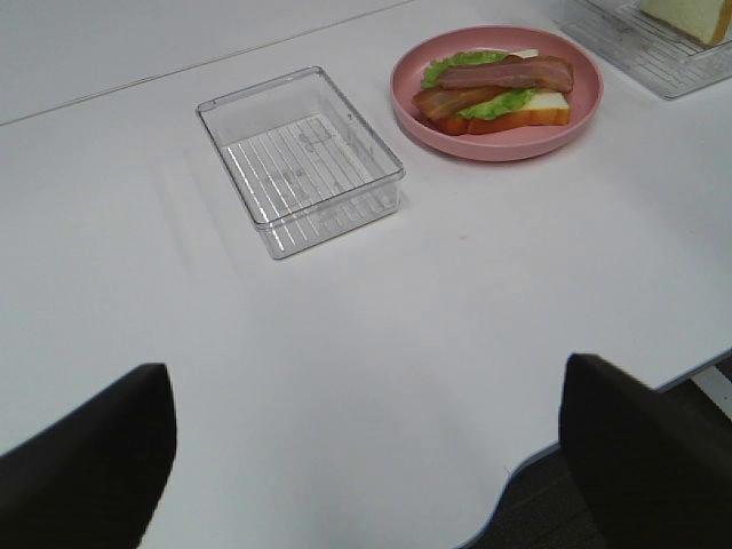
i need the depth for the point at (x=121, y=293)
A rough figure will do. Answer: The picture puts the point at (x=121, y=293) at a depth of 46 cm.
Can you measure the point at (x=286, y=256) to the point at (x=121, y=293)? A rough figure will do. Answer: The actual distance between the point at (x=286, y=256) and the point at (x=121, y=293) is close to 14 cm.
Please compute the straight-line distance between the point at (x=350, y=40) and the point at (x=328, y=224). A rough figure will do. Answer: A string stretched from the point at (x=350, y=40) to the point at (x=328, y=224) would measure 33 cm.
